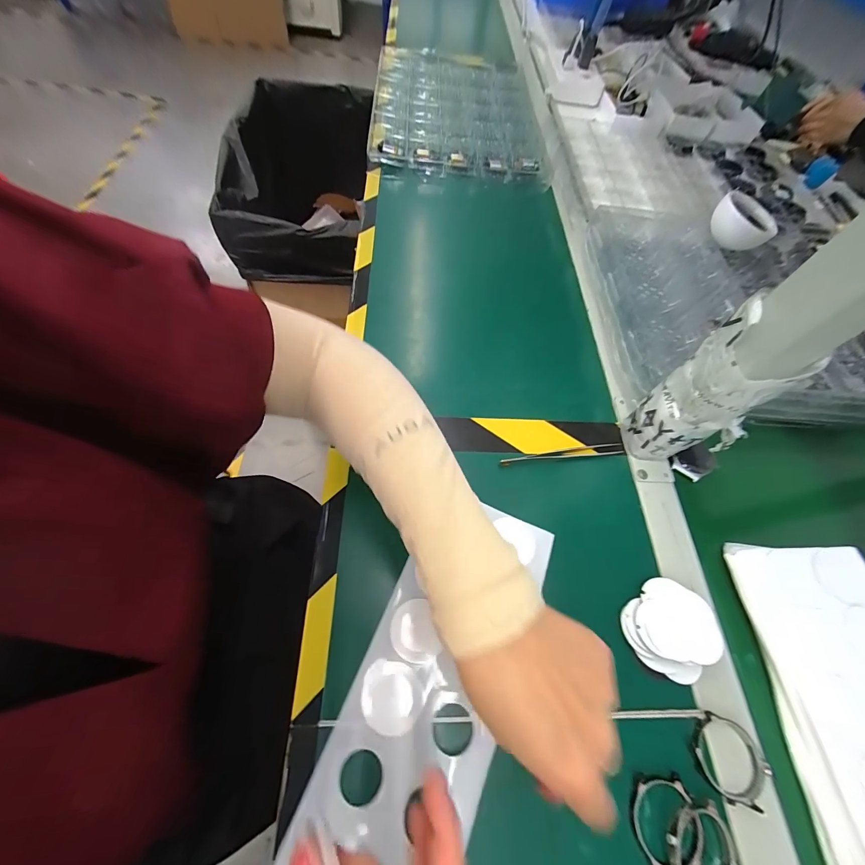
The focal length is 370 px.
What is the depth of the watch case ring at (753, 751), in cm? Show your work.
Edges: (702, 716), (764, 813)
Physical size ~ 8.1 cm
Size in the image = sqrt((764 - 702)**2 + (813 - 716)**2) = 115 px
Distance from the camera = focal length * physical size / size in the image = 370 * 8.1 / 115 = 26.1 cm
